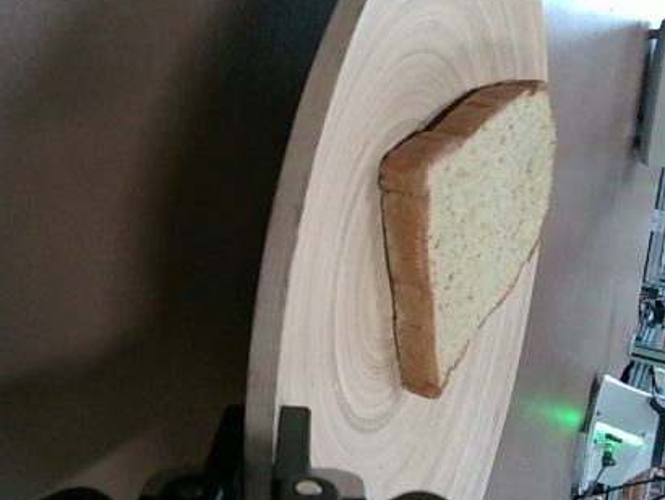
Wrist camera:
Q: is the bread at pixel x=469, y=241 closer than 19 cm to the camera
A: Nope.
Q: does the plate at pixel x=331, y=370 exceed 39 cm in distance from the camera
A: Nope.
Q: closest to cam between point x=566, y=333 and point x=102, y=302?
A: point x=102, y=302
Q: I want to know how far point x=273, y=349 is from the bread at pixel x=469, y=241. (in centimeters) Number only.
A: 15.5
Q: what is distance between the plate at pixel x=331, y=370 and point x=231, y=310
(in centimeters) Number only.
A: 4.1
